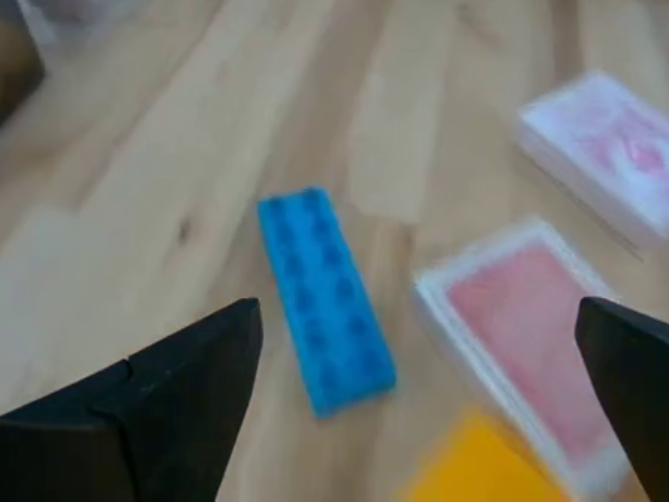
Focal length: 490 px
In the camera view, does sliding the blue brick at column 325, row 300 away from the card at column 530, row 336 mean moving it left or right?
left
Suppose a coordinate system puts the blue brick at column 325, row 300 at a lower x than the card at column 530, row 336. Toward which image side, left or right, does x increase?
right
